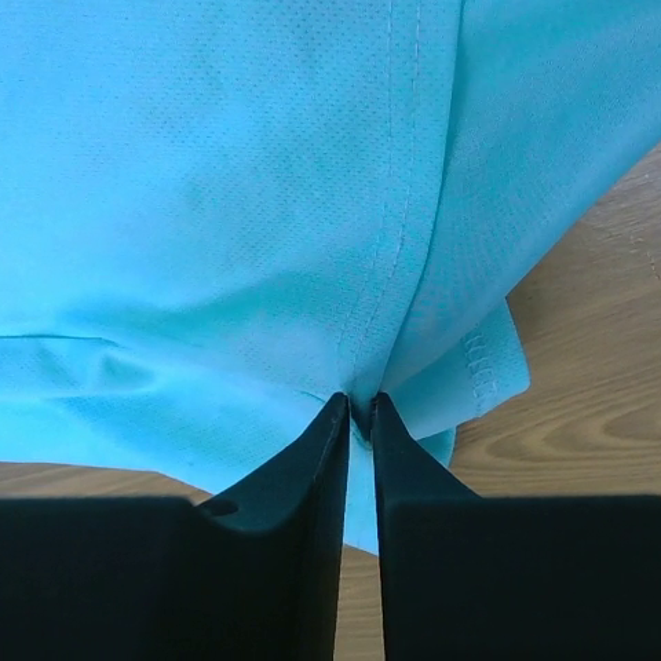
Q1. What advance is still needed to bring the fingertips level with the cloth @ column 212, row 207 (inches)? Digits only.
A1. 1.6

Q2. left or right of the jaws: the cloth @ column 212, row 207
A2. left

